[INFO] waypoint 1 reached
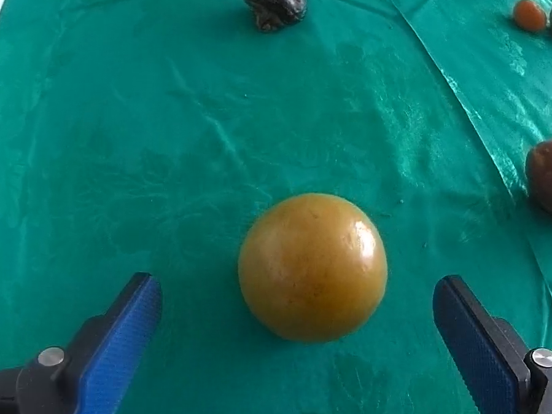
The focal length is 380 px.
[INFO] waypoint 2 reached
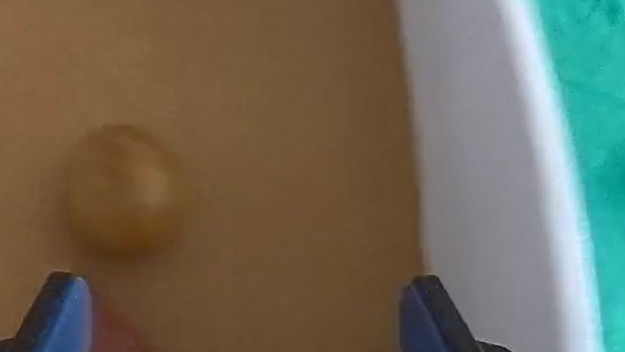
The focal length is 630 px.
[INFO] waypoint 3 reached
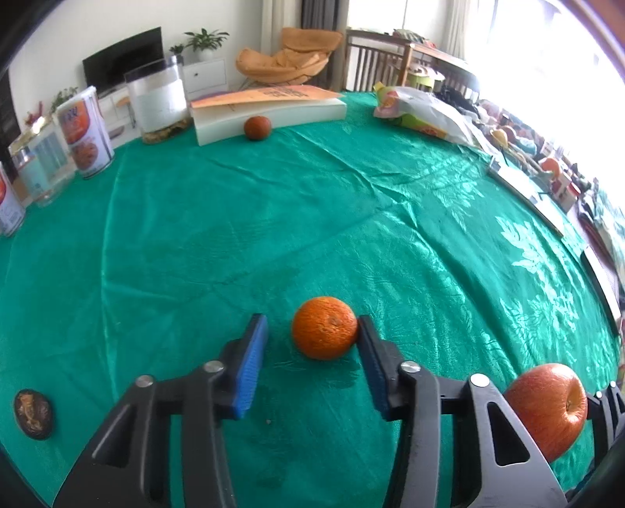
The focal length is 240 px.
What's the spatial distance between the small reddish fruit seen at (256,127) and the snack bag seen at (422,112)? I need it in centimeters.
23.0 centimeters
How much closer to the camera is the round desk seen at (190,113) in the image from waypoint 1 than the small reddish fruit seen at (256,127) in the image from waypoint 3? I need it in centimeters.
5.3 centimeters
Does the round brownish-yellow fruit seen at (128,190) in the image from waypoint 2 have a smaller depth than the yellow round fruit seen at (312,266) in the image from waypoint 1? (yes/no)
no
